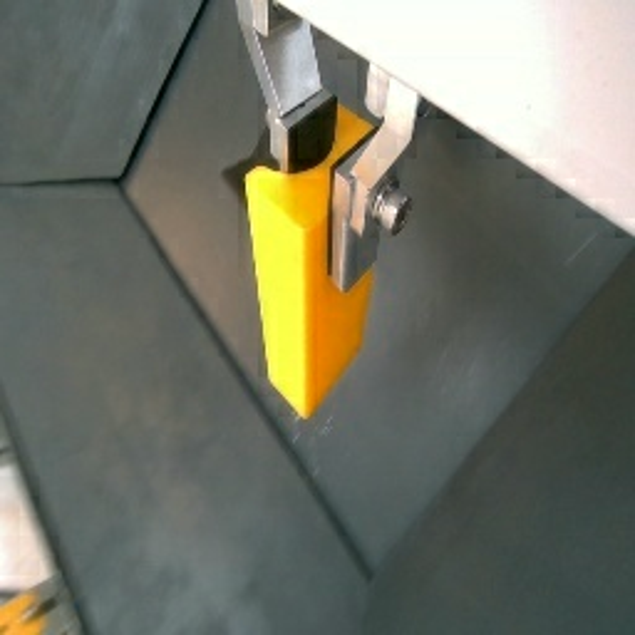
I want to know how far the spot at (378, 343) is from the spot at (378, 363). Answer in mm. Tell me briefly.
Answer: ~14 mm
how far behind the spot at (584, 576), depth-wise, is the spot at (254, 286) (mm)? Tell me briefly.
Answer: Approximately 219 mm.
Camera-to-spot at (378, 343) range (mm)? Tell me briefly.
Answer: 374 mm from the camera.
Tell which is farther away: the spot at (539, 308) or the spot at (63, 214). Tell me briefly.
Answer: the spot at (63, 214)
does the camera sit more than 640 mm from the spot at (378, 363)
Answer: no
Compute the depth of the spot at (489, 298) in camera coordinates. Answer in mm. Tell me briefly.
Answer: Somewhere near 332 mm.
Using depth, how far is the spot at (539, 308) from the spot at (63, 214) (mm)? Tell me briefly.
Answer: Approximately 559 mm.
